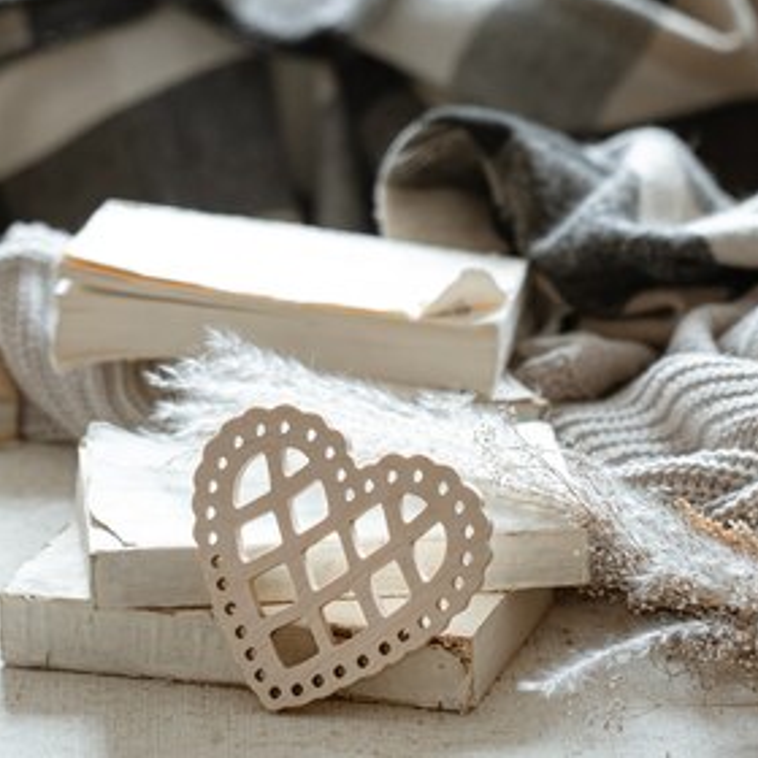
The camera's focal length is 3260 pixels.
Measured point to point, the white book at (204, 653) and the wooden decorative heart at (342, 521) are 7 cm apart.
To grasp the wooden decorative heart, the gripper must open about 10 cm.
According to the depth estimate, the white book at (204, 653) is 117 cm from the camera.
